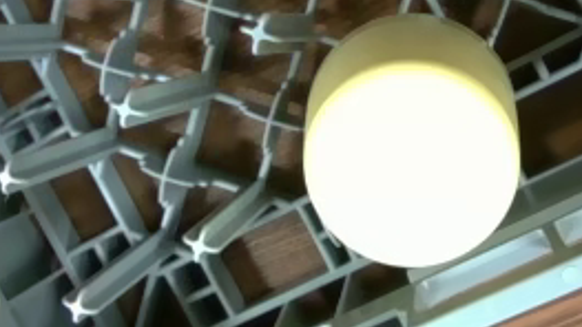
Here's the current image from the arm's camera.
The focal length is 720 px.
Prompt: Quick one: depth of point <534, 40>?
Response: Approx. 28.5 centimetres

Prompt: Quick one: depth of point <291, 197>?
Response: Approx. 31.5 centimetres

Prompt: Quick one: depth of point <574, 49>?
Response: Approx. 28.2 centimetres

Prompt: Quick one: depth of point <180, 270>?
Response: Approx. 33.3 centimetres

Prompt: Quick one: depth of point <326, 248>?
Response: Approx. 31.5 centimetres

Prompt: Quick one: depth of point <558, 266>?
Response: Approx. 21.3 centimetres

